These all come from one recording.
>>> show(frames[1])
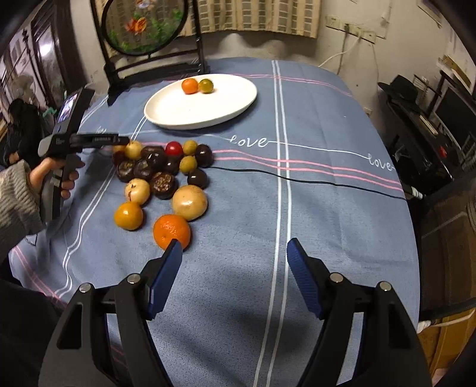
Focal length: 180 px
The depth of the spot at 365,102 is 937 mm.
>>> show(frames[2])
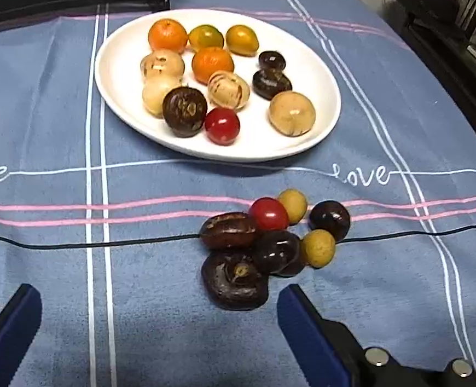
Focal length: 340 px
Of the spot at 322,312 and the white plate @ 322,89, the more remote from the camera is the white plate @ 322,89.
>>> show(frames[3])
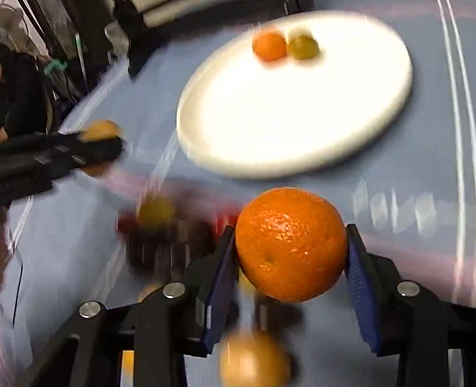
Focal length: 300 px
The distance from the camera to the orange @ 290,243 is 98 mm.
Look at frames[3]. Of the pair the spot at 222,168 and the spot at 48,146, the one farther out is the spot at 222,168.
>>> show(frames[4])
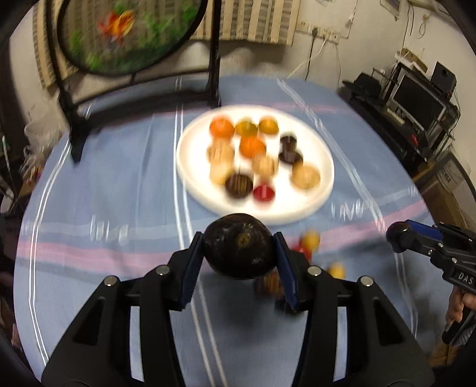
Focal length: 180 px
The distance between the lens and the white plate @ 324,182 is 260 mm.
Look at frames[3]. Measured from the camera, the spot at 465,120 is 189 mm away.
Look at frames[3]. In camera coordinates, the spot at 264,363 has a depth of 158 mm.
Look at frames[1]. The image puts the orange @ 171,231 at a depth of 188 mm.
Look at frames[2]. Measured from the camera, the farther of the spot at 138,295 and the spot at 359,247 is the spot at 359,247.
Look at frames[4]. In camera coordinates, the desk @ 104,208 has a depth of 223 mm.
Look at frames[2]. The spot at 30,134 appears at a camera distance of 264 mm.
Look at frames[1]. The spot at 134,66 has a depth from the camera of 428 mm.
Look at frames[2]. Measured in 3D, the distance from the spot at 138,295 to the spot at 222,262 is 62 mm.
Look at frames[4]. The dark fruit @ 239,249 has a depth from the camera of 101 mm.
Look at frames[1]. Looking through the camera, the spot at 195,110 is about 368 mm away.
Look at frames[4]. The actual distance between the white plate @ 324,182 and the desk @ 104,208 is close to 341 mm.
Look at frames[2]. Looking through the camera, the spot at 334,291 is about 251 mm away.
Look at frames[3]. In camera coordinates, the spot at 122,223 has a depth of 285 mm.
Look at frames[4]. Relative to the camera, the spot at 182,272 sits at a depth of 77 mm.
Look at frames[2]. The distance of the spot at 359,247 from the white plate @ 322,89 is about 177 mm.
